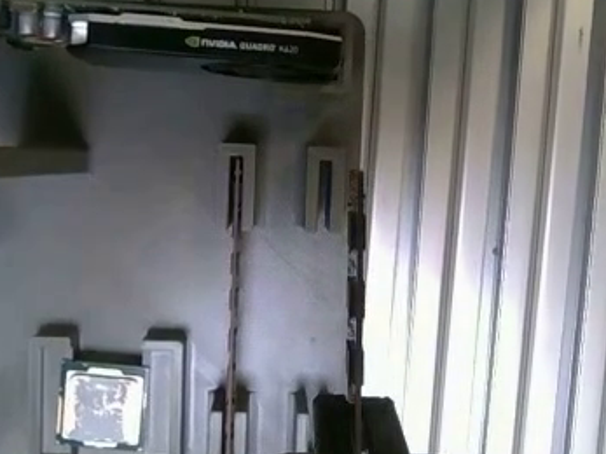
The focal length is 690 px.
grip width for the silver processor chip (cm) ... 3.5
